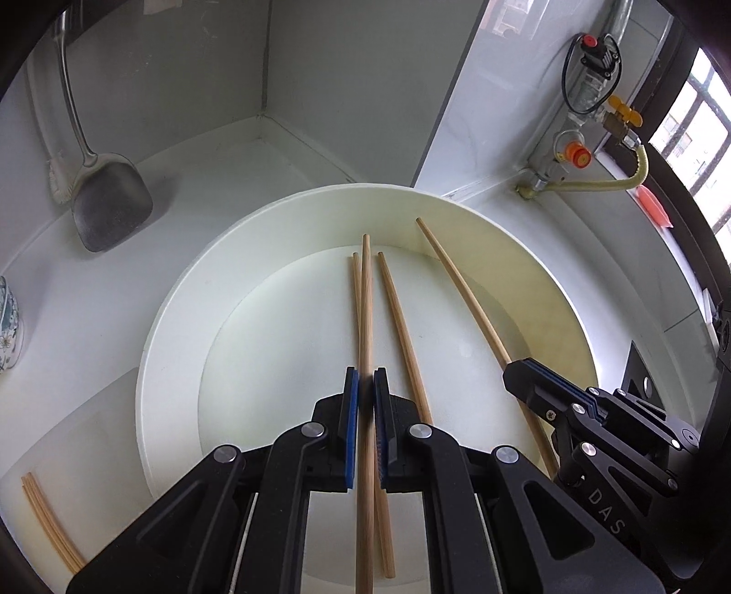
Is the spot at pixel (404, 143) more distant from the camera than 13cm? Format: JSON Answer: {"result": true}
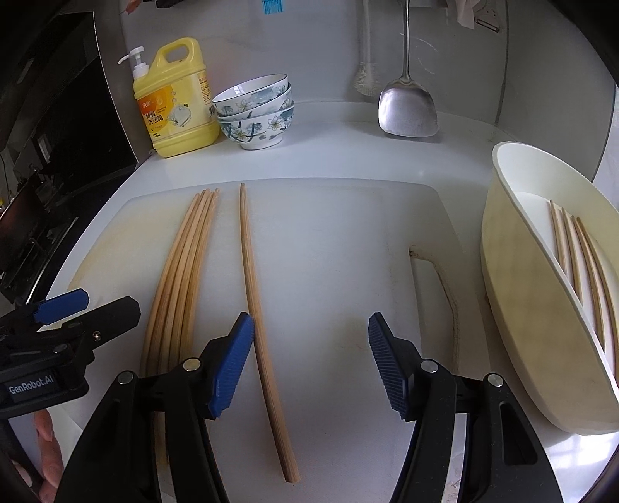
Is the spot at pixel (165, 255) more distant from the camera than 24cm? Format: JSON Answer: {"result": false}
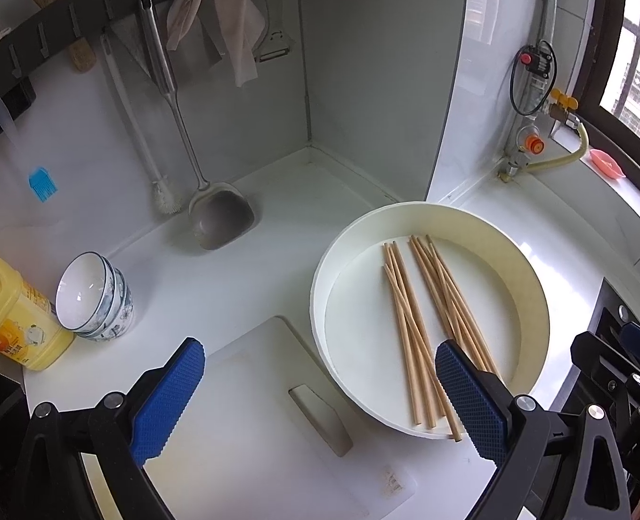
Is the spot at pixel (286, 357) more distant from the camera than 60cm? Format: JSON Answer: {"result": false}
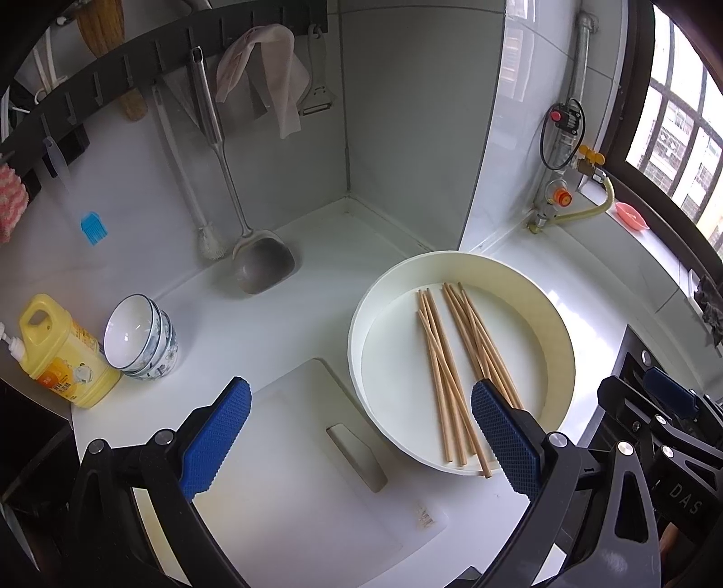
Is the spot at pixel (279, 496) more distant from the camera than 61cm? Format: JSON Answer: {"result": false}
